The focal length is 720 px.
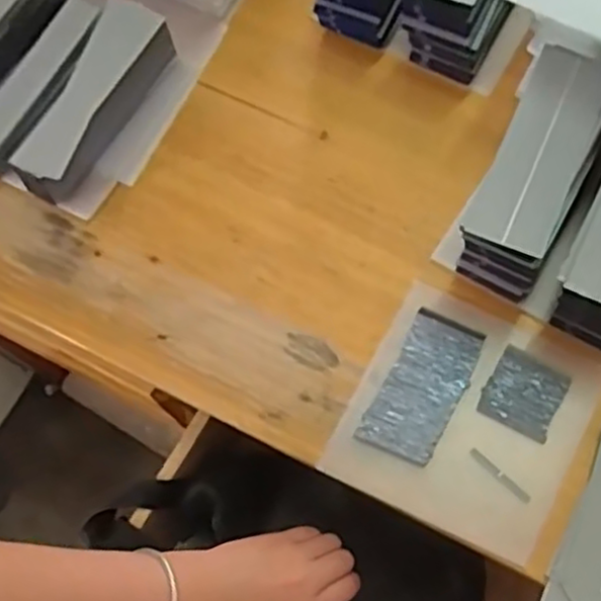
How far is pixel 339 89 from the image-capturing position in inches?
24.46

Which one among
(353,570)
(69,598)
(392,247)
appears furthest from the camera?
(392,247)

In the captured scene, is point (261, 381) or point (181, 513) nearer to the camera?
point (261, 381)

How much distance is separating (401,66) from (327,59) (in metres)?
0.060

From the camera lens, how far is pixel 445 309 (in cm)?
51.9

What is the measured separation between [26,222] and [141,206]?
83mm

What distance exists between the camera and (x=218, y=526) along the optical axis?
566mm

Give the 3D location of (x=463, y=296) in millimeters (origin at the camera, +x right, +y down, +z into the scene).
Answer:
(121, -1, 521)

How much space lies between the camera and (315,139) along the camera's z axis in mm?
597

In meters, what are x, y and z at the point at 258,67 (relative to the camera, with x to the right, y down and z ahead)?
(-0.025, -0.175, 0.635)

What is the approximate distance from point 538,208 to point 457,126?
147 mm

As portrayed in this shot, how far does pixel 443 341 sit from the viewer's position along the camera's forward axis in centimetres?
50.4

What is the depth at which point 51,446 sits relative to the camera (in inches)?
57.27

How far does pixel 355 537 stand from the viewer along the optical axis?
559 millimetres

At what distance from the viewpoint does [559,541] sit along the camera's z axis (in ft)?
1.404

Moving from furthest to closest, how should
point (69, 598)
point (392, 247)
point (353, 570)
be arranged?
point (392, 247)
point (353, 570)
point (69, 598)

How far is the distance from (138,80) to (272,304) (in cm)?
20.1

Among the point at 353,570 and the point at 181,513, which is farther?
the point at 181,513

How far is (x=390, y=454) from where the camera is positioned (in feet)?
1.563

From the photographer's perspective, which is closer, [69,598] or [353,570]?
[69,598]

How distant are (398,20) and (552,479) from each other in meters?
0.365

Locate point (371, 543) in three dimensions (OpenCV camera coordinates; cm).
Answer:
(5.7, 19.7, 55.5)

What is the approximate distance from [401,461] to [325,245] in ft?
0.577
